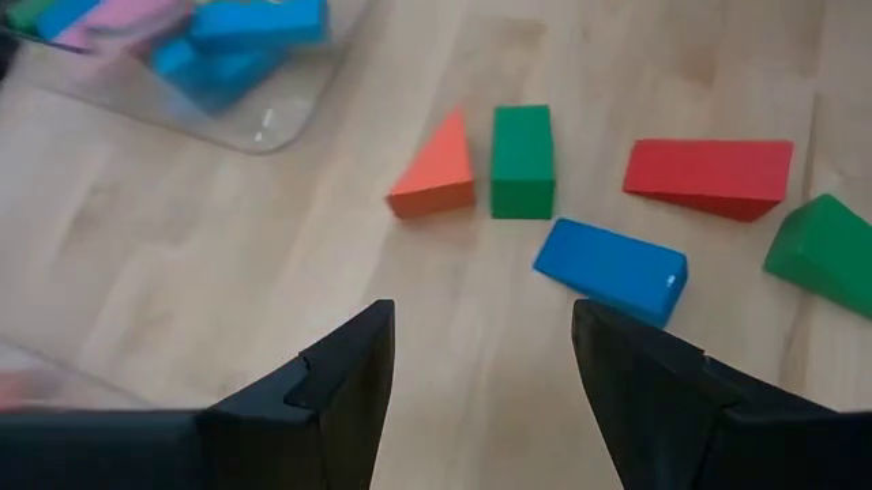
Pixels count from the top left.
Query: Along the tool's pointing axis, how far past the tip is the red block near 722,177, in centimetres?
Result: 9.8
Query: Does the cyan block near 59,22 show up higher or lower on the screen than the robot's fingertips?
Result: Higher
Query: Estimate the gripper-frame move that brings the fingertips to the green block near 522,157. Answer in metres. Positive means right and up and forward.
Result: 0.029, 0.025, 0.117
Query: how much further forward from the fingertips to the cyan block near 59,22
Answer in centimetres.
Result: 19.2
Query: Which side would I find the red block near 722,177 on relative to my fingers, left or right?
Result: right
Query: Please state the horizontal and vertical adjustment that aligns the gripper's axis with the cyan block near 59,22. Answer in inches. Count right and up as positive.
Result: -9.3, 3.7
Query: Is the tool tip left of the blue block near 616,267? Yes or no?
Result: Yes
